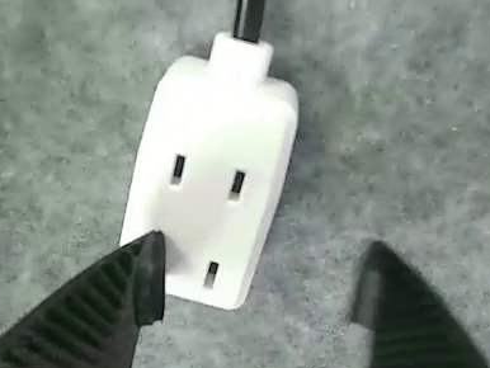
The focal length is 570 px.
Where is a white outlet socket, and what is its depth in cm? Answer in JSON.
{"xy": [208, 183], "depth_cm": 12.0}
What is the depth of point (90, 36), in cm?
12.3
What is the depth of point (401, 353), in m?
0.093
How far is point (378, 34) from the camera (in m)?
0.122
